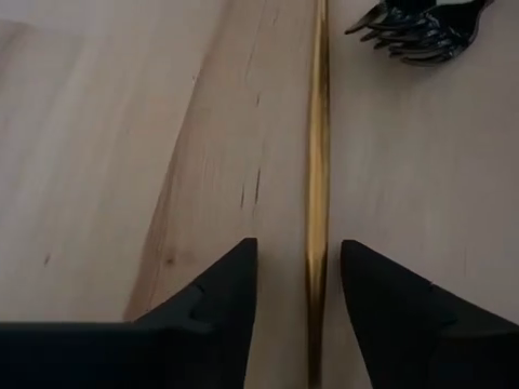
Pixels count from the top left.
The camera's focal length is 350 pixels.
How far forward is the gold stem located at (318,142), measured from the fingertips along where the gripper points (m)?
0.024 metres.
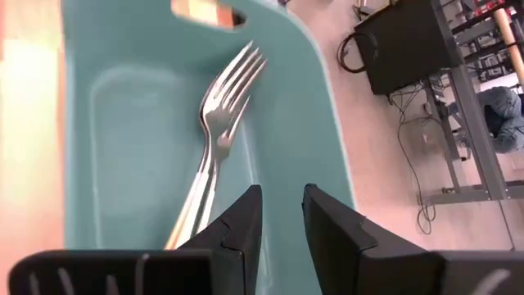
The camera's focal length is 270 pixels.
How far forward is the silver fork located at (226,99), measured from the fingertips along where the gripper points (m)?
0.091 metres.
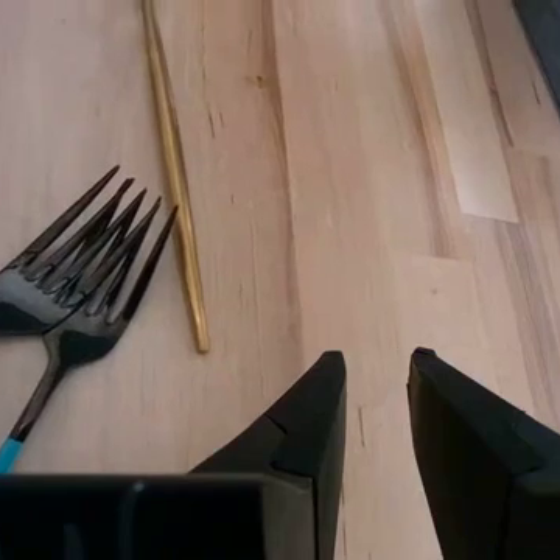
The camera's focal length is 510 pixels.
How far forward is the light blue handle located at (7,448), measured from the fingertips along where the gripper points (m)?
0.008 metres.
